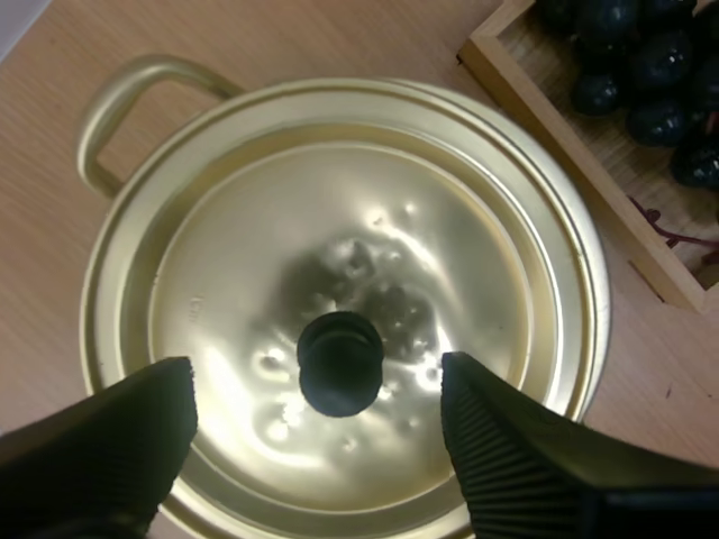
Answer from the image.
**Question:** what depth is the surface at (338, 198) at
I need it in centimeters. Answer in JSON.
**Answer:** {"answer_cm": 14.3}

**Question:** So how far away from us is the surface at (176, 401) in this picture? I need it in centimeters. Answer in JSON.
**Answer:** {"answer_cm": 10.7}

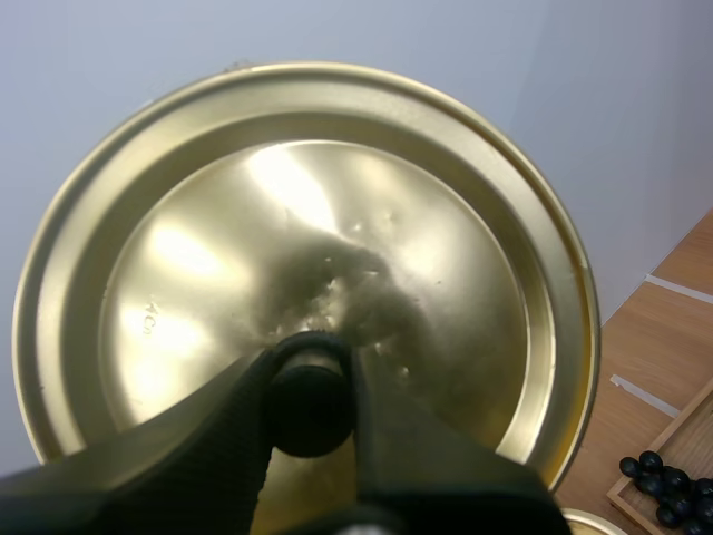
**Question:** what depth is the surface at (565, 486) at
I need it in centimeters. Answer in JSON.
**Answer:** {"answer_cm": 51.7}

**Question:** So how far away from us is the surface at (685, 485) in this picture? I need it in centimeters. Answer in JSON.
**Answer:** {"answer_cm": 42.4}

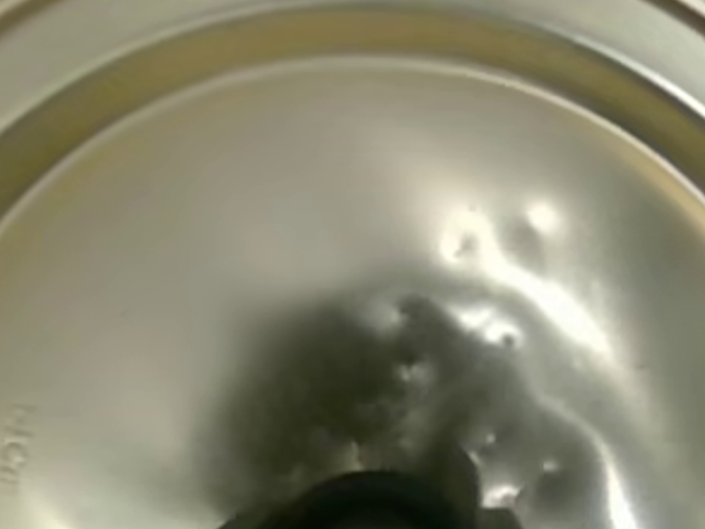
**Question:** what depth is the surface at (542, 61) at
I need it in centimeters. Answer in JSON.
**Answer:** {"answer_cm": 12.2}

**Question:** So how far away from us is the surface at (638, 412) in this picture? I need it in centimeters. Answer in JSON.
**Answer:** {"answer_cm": 13.1}

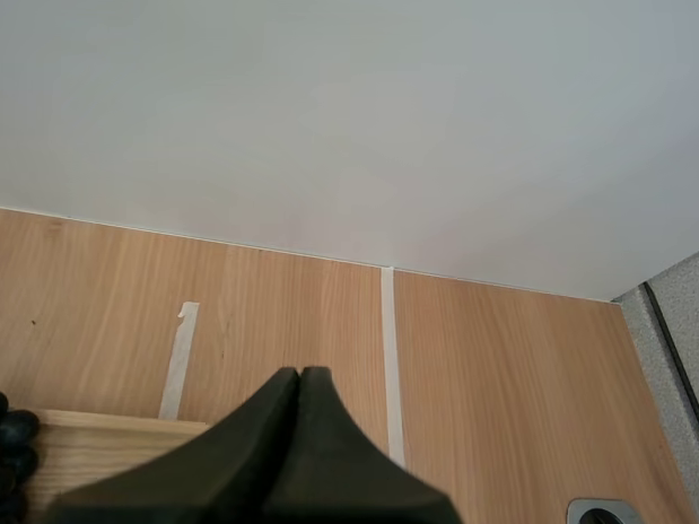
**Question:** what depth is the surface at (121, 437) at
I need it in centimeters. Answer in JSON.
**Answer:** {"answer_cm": 27.6}

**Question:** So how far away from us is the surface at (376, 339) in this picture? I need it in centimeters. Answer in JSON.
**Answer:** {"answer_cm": 37.2}

